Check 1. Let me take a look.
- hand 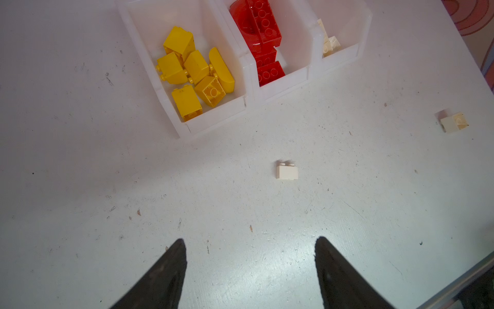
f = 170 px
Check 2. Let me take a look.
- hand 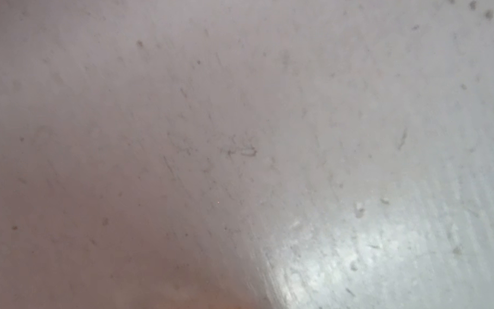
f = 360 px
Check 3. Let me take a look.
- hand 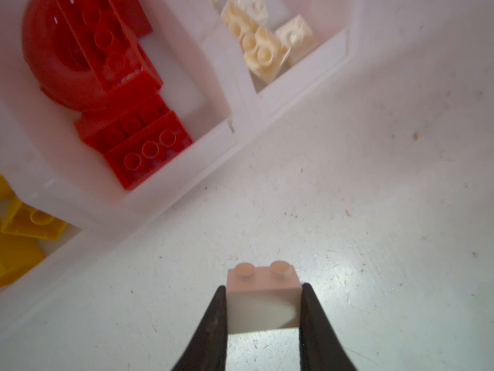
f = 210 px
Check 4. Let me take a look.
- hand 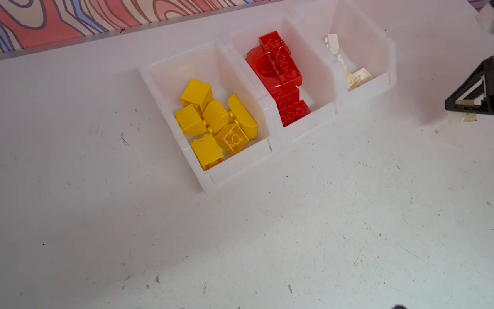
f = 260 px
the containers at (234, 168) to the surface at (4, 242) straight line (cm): 29.2
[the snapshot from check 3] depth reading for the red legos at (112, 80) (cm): 14.2
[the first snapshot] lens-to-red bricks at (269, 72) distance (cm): 30.1
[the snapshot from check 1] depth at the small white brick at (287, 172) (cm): 28.0
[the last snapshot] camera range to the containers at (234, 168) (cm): 35.4
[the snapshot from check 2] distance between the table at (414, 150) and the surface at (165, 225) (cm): 6.9
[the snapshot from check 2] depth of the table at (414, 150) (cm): 10.3
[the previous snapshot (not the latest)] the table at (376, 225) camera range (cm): 20.7
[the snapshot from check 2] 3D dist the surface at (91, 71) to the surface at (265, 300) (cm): 7.3
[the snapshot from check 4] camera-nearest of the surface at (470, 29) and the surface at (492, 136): surface at (492, 136)
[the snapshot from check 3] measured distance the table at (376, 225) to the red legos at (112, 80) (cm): 25.3
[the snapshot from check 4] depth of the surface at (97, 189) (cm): 39.0
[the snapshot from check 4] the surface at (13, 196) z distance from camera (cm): 39.0
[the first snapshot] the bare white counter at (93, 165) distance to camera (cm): 24.9
